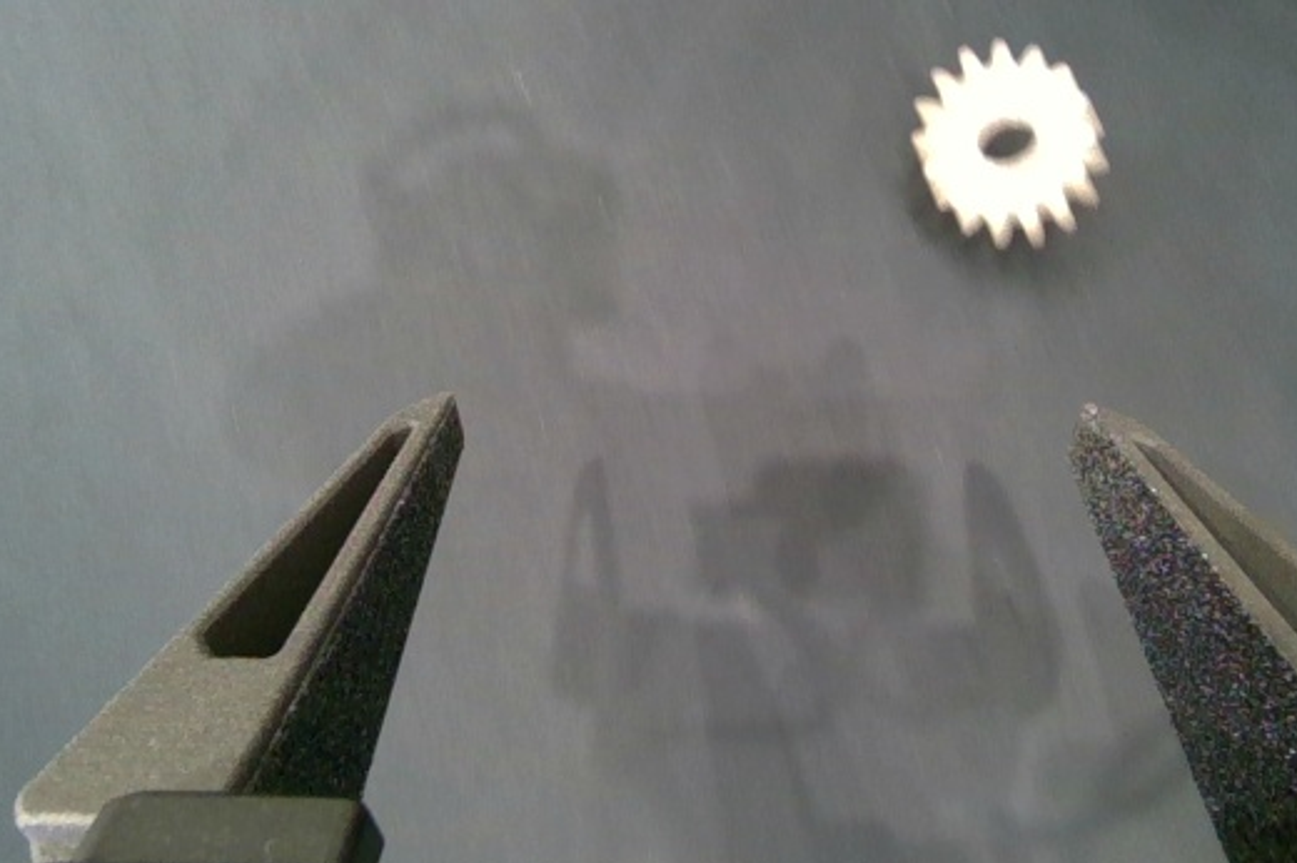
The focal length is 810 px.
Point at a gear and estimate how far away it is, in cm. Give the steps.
Location: (1006, 140)
Edge pixels: (961, 48), (1045, 215)
Span in pixels = sqrt((1045 - 961)**2 + (215 - 48)**2) = 187 px
Physical span ~ 4.5 cm
Depth = focal length * physical span / span in pixels = 810 * 4.5 / 187 = 19.5 cm
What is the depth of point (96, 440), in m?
0.22
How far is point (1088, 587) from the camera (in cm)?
20.6
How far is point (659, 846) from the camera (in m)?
0.21
